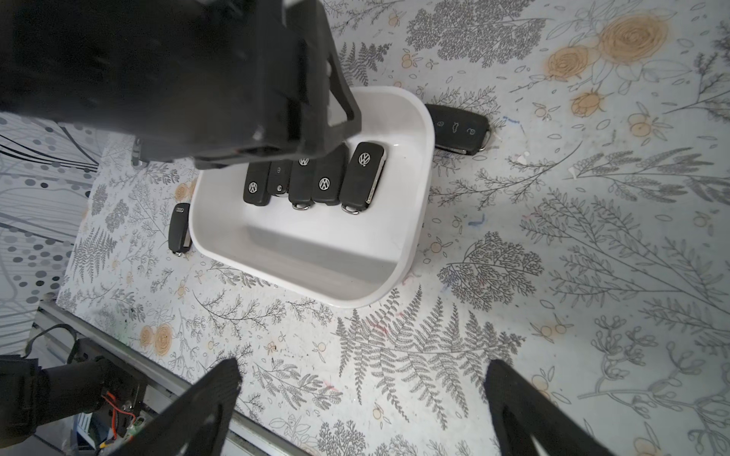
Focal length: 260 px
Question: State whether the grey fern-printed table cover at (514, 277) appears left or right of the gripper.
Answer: Right

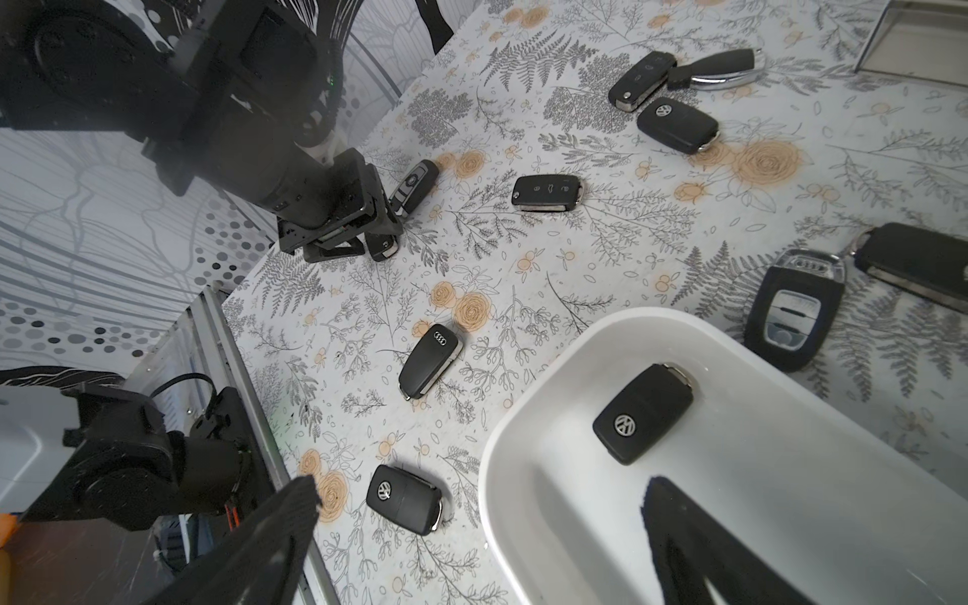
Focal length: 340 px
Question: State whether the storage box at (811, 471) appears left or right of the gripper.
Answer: Right

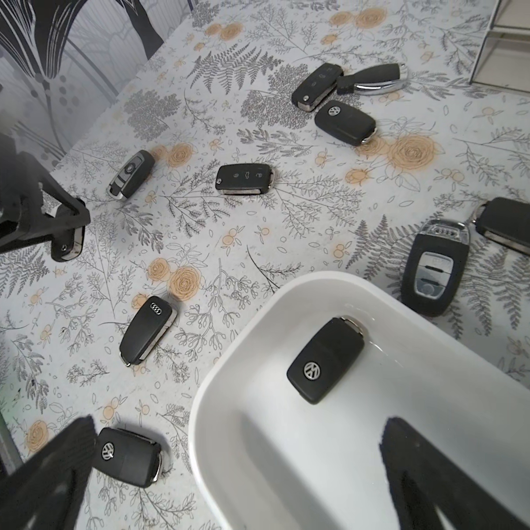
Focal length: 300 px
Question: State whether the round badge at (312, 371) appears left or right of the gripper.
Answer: Right

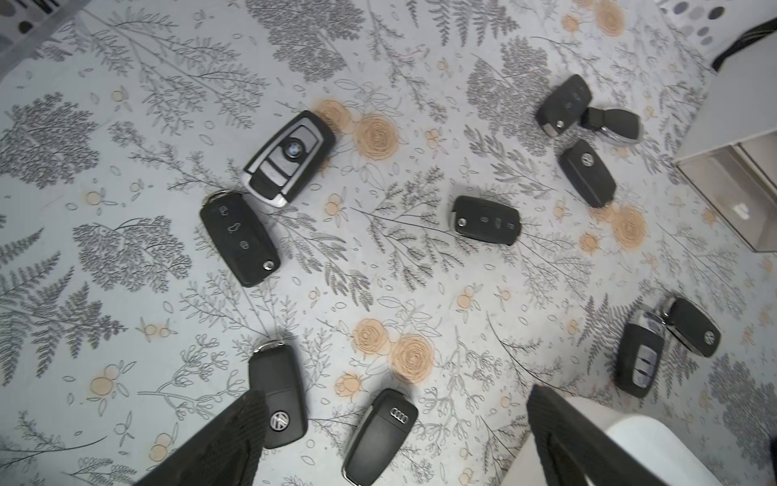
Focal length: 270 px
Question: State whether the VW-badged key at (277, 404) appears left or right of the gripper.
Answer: Left

